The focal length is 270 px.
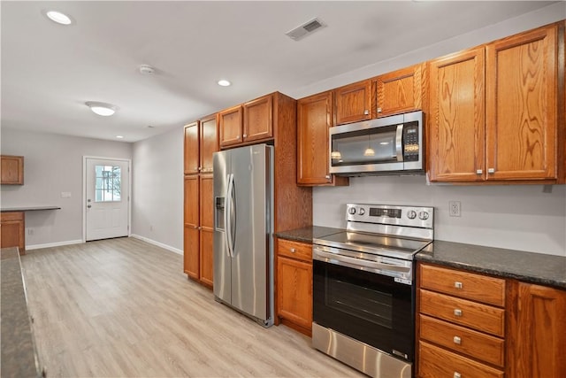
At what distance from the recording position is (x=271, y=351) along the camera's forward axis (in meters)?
2.31

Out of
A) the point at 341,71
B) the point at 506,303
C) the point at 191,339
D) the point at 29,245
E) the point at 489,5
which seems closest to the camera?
the point at 506,303

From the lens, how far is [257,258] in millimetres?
2770

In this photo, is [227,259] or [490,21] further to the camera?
[227,259]

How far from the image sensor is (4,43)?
2.35m

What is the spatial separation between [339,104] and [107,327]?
3.18 metres

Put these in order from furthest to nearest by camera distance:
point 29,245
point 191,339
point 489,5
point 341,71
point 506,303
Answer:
1. point 29,245
2. point 341,71
3. point 191,339
4. point 489,5
5. point 506,303

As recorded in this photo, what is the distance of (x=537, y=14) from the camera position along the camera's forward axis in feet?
6.39

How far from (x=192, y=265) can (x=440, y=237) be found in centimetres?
319

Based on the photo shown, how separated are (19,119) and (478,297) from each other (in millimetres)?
7133

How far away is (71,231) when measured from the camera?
20.8ft

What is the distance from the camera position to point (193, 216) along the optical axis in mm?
3887

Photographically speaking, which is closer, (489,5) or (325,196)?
(489,5)

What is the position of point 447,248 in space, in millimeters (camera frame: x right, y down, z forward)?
(1253, 453, 2039)

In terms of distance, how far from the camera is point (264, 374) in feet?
6.70

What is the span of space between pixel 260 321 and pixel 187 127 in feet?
9.36

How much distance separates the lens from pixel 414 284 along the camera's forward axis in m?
1.84

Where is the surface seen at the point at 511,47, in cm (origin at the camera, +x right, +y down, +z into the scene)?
(152, -94, 177)

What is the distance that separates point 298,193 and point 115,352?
2220 mm

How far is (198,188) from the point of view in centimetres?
376

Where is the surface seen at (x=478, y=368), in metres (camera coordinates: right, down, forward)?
(1.19, 1.09, 1.62)

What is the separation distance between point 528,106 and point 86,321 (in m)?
4.22

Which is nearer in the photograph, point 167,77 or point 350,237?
point 350,237
